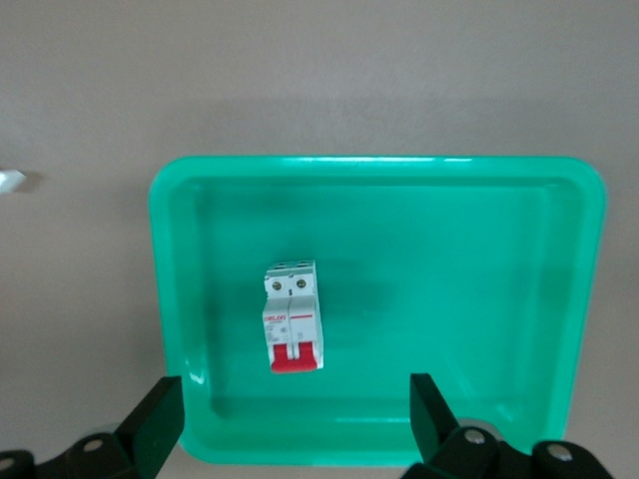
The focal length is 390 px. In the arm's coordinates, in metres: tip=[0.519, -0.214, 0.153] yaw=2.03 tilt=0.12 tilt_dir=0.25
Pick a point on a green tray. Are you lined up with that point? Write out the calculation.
Green tray: at (455, 261)
Where the gripper would land: (308, 287)
Offset right in the picture ≈ 0.118 m
Offset up in the picture ≈ 0.005 m
Picture right, in the arm's axes = (cos(yaw), sin(yaw)) = (cos(2.03), sin(2.03)) = (-0.443, 0.896)
Picture up, in the arm's axes = (-sin(yaw), cos(yaw)) = (-0.896, -0.443)
Move = offset right × picture right + offset up × picture up = 0.118 × (-0.443, 0.896) + 0.005 × (-0.896, -0.443) = (-0.057, 0.104) m
New position = tip + move = (0.519, -0.214) + (-0.057, 0.104) = (0.462, -0.110) m
Length of the move = √((-0.057)² + 0.104²) = 0.119 m
Lined up (within 0.02 m)? 0.119 ≥ 0.02, so no
